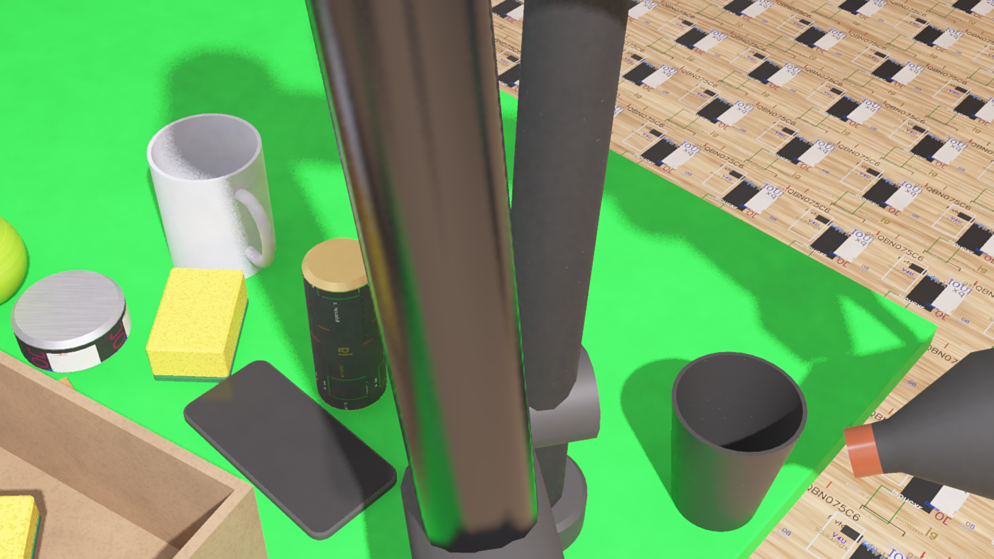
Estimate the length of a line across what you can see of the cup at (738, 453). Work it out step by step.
Physical size ≈ 12.1 cm
Opposite edges: (738, 528), (740, 353)
Size in the image = √((740 - 738)² + (528 - 353)²) = 175 px
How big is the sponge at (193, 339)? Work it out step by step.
Physical size ≈ 9.4 cm
Opposite edges: (183, 381), (211, 269)
Size in the image = √((211 - 183)² + (381 - 269)²) = 115 px
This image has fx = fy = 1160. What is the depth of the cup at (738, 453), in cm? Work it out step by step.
Depth = focal length × physical size / size in the image = 1160 × 12.1 / 175 = 80.2 cm
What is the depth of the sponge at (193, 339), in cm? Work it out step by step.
Depth = focal length × physical size / size in the image = 1160 × 9.4 / 115 = 94.8 cm
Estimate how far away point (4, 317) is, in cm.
93.4
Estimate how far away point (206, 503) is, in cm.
70.9
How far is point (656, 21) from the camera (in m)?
2.69
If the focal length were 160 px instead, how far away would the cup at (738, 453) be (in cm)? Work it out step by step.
Depth = focal length × physical size / size in the image = 160 × 12.1 / 175 = 11.1 cm
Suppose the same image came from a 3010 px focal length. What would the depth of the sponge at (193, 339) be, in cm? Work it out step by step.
Depth = focal length × physical size / size in the image = 3010 × 9.4 / 115 = 246.0 cm
